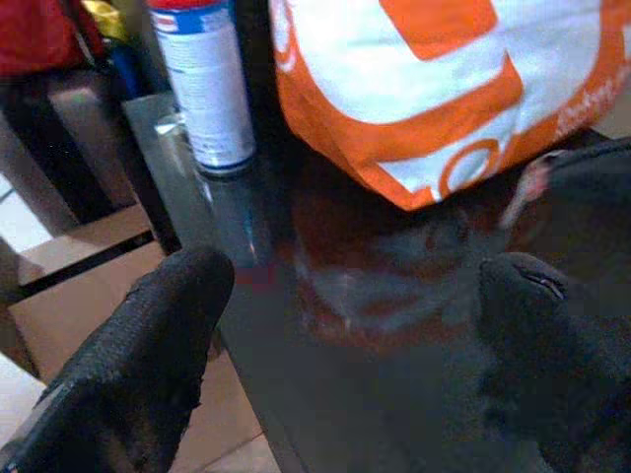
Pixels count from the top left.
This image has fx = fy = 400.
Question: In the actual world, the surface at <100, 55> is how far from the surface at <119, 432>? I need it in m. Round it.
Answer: 1.01 m

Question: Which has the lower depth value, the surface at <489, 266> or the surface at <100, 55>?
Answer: The surface at <489, 266>

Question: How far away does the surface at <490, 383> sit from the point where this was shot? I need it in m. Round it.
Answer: 0.24 m

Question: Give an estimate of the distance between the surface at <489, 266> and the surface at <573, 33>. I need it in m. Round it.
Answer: 0.27 m

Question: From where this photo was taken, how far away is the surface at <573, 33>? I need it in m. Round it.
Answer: 0.27 m

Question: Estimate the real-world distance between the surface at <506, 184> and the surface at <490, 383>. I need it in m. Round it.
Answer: 0.19 m

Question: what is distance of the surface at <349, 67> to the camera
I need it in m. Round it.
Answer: 0.25 m

